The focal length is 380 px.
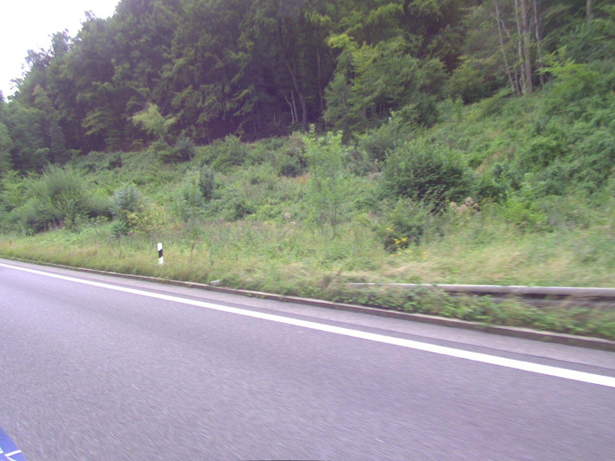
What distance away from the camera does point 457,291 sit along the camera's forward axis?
6.48 m

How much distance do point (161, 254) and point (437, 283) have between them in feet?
35.8

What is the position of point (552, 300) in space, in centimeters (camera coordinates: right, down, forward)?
(346, 96, 564)

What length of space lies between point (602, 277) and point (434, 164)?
57.8 feet

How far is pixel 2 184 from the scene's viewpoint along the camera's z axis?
5585 centimetres

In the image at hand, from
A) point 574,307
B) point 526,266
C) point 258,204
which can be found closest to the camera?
point 574,307

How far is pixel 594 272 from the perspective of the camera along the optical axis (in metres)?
6.44

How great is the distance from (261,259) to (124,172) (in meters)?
59.9

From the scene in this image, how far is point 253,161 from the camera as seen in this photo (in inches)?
2390

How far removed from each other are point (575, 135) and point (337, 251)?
24.2 m

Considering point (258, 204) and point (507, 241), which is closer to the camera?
point (507, 241)

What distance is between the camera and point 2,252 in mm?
24931

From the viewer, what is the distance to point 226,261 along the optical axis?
1192 cm

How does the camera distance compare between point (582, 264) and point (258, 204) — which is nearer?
point (582, 264)

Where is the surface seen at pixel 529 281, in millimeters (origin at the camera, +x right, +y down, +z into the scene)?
(3566, 804, 6402)

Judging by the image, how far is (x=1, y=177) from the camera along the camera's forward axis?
6496cm

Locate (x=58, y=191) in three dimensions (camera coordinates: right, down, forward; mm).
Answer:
(-26656, -4049, 39604)

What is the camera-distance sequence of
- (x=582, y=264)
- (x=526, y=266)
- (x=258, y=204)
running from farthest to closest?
(x=258, y=204) → (x=526, y=266) → (x=582, y=264)

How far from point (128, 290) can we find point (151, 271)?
1.89 metres

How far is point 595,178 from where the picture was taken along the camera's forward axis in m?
23.6

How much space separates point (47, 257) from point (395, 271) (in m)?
18.0

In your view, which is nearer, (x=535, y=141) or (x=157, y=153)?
(x=535, y=141)

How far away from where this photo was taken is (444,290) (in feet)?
21.2
